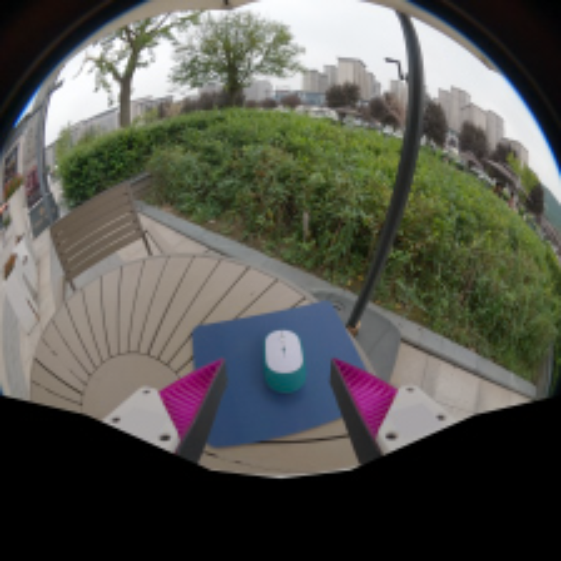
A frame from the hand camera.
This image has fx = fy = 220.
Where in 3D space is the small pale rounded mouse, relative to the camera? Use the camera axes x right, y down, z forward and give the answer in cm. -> (0.4, 11.5, 26.5)
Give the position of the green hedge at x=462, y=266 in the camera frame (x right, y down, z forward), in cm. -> (122.8, -8.8, 109.3)
